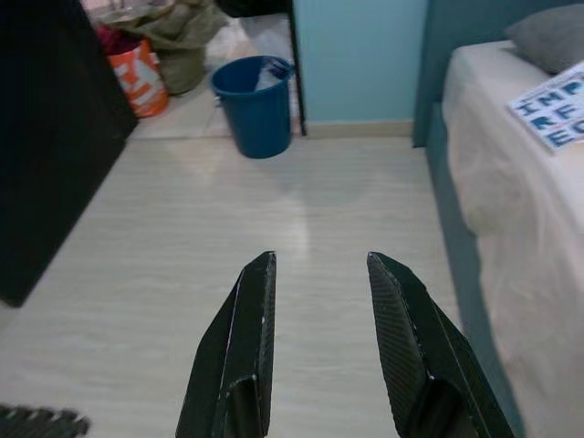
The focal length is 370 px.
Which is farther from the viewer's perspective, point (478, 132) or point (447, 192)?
point (447, 192)

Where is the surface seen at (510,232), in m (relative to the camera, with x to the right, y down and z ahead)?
(0.352, 0.024, 0.602)

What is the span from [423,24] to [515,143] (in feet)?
2.103

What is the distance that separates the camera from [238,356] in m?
0.071

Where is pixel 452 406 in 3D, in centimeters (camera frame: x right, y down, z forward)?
(2.9, 3.4, 6.8)

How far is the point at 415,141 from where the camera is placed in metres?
1.313

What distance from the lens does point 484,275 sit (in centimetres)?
69.2

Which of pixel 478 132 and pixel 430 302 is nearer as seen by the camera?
pixel 430 302

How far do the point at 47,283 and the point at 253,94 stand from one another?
81.7 centimetres

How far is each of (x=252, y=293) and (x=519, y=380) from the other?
0.597 m

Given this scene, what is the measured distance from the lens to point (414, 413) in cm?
7.4

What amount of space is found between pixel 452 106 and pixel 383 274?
981 mm

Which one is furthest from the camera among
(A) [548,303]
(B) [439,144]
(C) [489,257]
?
(B) [439,144]

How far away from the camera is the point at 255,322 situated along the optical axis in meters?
0.078

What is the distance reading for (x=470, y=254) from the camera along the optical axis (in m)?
0.785

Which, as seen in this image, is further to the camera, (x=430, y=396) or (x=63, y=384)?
(x=63, y=384)

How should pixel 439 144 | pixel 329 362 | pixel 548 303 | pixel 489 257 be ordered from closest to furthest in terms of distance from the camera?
pixel 548 303, pixel 489 257, pixel 329 362, pixel 439 144

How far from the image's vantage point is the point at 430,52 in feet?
3.520

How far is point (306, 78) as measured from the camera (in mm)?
1276

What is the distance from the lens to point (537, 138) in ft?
1.968

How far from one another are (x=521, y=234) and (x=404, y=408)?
0.586 metres

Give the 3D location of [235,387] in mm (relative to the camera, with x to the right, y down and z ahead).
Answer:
(-9, 30, 67)

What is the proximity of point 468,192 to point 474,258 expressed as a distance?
0.135 metres
